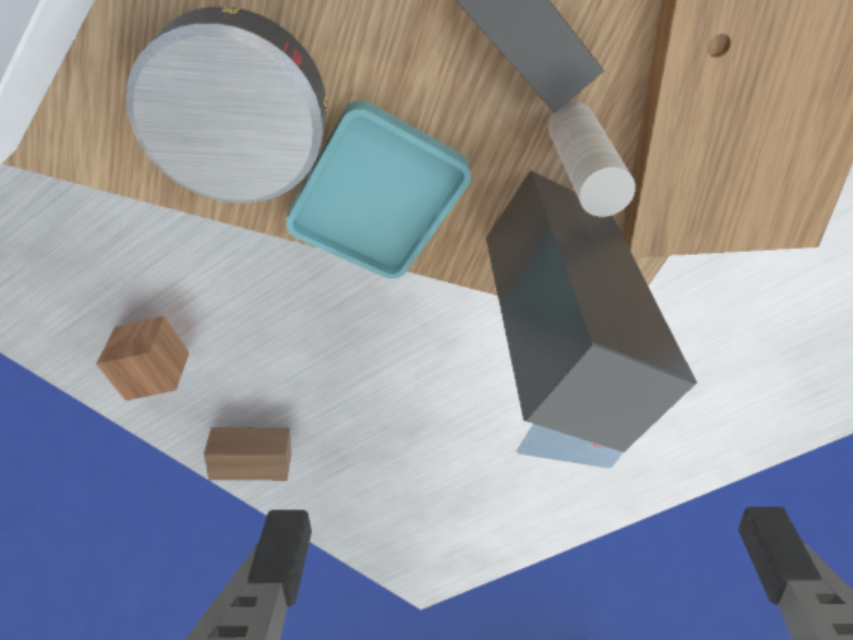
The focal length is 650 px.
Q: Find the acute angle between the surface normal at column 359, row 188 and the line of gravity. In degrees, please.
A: 0 deg
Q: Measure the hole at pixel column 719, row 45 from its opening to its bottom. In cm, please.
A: 0.5 centimetres
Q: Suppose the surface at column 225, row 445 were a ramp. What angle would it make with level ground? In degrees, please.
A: 89 deg
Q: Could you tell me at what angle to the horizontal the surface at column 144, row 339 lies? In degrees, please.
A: 90 deg
